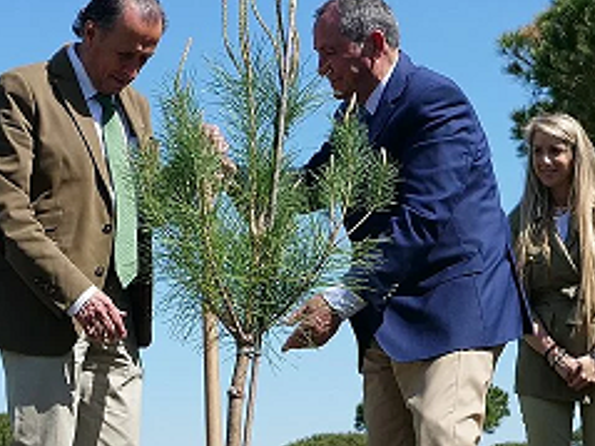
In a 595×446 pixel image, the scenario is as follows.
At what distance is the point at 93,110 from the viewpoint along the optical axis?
4.55 meters

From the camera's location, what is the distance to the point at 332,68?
4367mm

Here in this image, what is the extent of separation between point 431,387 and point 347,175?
0.91 metres

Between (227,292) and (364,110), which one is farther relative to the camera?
(364,110)

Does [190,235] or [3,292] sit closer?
[190,235]

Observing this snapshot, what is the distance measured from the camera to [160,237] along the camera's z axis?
345 centimetres

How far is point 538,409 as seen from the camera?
544 centimetres

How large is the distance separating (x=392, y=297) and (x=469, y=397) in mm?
372

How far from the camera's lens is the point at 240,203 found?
3.44 m

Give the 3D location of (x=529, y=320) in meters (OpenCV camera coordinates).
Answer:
(0.75, 0.32, 4.66)

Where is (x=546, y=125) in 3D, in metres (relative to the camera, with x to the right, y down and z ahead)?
(0.97, -0.38, 5.59)

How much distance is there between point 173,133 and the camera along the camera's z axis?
3.50 meters

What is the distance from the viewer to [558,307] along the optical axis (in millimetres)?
5467

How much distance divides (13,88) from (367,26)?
1.07 metres

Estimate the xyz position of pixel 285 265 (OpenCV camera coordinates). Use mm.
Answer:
(-28, 99, 3388)

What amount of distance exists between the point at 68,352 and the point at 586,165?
2264 mm

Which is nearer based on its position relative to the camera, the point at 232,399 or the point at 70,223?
the point at 232,399

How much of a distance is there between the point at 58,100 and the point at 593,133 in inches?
350

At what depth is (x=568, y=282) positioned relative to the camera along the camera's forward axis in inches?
216

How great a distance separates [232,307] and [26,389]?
1177 millimetres

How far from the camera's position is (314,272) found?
3447 millimetres
